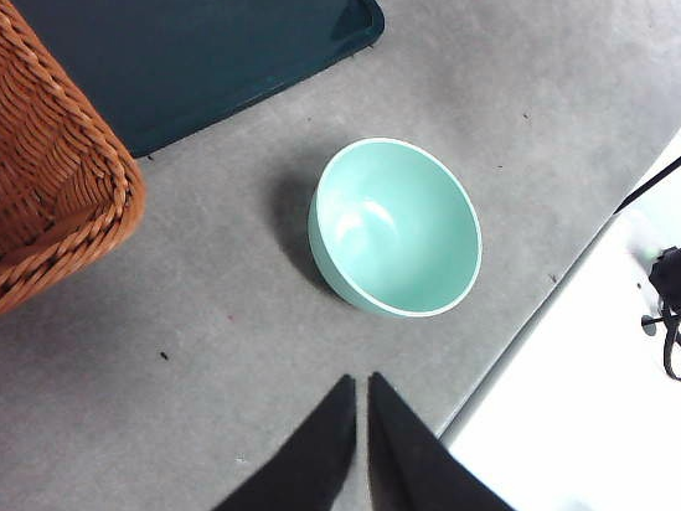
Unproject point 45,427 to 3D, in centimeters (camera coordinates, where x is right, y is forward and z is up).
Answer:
(-14.4, 28.4, -8.4)

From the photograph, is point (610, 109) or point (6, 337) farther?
point (610, 109)

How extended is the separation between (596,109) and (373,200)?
1.063ft

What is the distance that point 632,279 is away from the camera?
51.6 centimetres

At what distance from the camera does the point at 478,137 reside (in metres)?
0.49

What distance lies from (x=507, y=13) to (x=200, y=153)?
377mm

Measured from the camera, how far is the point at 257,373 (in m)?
0.34

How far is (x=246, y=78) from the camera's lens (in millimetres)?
398

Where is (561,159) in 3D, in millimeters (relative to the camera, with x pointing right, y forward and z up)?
(211, 533, 92)

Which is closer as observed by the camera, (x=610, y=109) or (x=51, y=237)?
(x=51, y=237)

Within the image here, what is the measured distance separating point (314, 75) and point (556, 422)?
1.058ft

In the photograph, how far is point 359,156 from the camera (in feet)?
1.21

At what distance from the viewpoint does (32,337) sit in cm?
29.4

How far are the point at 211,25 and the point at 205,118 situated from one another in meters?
0.08

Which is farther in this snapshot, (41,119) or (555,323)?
(555,323)

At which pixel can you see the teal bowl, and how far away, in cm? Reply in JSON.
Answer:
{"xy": [395, 227], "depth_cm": 41.0}

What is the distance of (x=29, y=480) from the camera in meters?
0.27

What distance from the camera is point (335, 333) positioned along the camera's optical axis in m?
0.37
